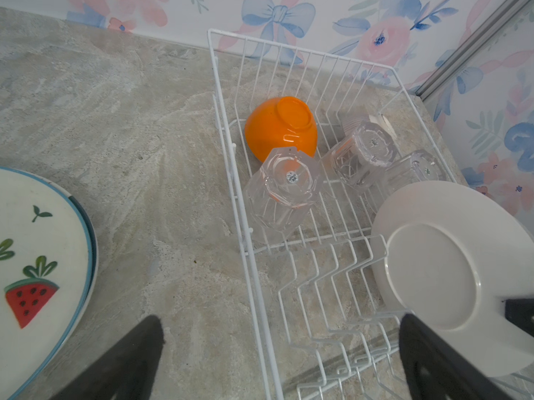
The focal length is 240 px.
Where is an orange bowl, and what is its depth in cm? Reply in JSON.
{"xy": [280, 125], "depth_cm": 33.1}
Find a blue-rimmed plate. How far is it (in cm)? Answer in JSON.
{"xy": [16, 237], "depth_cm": 21.7}
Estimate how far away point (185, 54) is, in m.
0.427
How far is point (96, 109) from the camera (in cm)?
32.2
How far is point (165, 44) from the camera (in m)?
0.418
